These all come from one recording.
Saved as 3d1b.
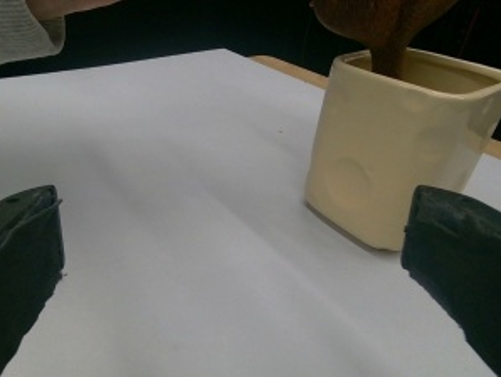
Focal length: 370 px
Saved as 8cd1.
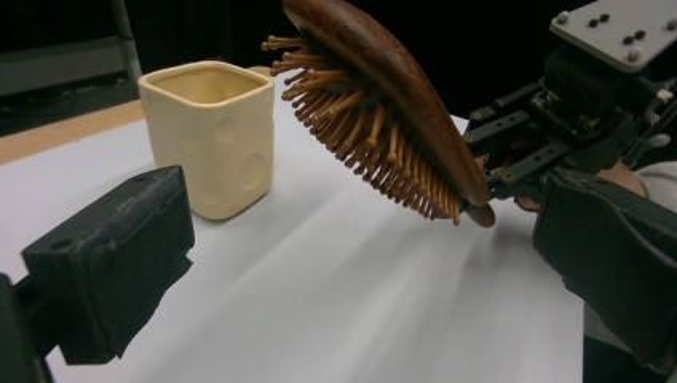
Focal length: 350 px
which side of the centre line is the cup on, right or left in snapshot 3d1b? right
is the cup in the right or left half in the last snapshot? left
